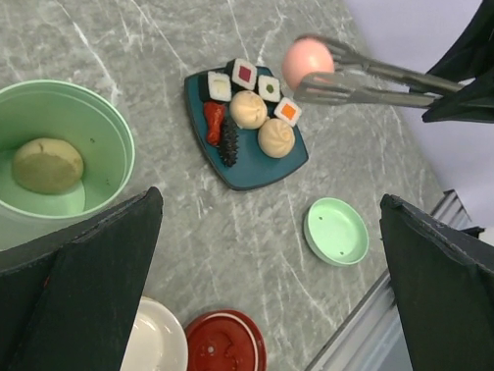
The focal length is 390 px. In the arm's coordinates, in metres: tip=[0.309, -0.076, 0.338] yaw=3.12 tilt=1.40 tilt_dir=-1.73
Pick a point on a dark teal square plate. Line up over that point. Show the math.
Dark teal square plate: pixel (257, 170)
Going straight down, the gripper lands at: (79, 290)
Error right in the picture ≈ 0.193 m
Error up in the picture ≈ 0.182 m
Picture right, in the arm's axes = (cos(yaw), sin(yaw)) = (cos(3.12), sin(3.12)) = (-1.000, 0.022)
Picture up, in the arm's axes = (-sin(yaw), cos(yaw)) = (-0.022, -1.000)
Move = error right × picture right + error up × picture up = 0.193 × (-1.000, 0.022) + 0.182 × (-0.022, -1.000) = (-0.197, -0.178) m
Goal = tip + move = (0.309, -0.076) + (-0.197, -0.178) = (0.112, -0.254) m
Distance to move = √((-0.197)² + (-0.178)²) = 0.266 m
Lined up to begin with (within 0.02 m)? 0.266 ≥ 0.02, so no
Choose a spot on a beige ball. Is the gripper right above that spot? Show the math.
Beige ball: pixel (47, 165)
Going straight down, the gripper lands at: (79, 290)
Error right in the picture ≈ -0.063 m
Error up in the picture ≈ 0.096 m
Picture right, in the arm's axes = (cos(yaw), sin(yaw)) = (cos(3.12), sin(3.12)) = (-1.000, 0.022)
Picture up, in the arm's axes = (-sin(yaw), cos(yaw)) = (-0.022, -1.000)
Move = error right × picture right + error up × picture up = -0.063 × (-1.000, 0.022) + 0.096 × (-0.022, -1.000) = (0.061, -0.097) m
Goal = tip + move = (0.309, -0.076) + (0.061, -0.097) = (0.370, -0.173) m
Distance to move = √(0.061² + (-0.097)²) = 0.115 m
Lined up (within 0.02 m)? 0.115 ≥ 0.02, so no
